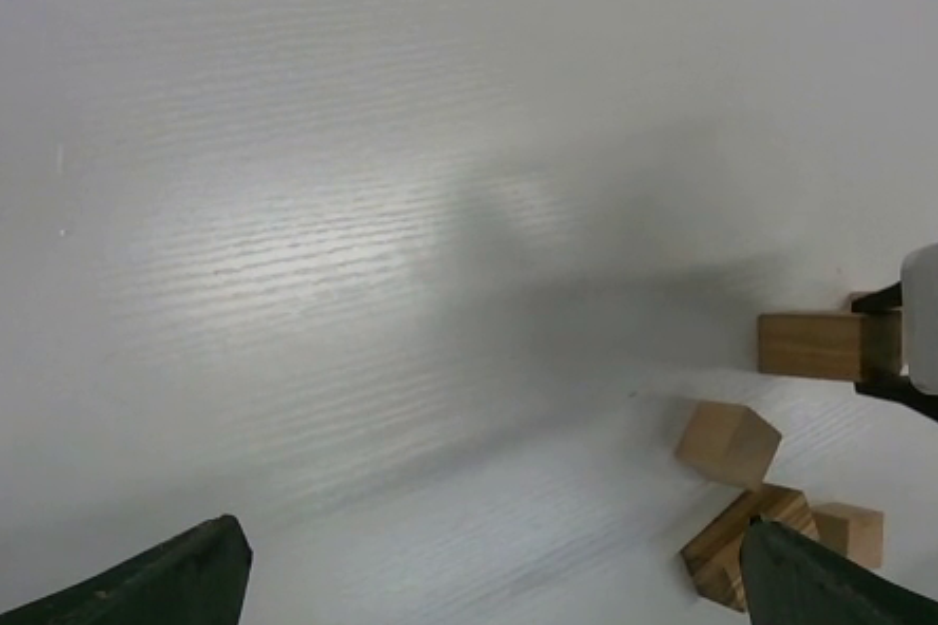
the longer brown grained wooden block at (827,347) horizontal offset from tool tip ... 14.4 centimeters right
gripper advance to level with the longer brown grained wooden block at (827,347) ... 18.8 centimeters
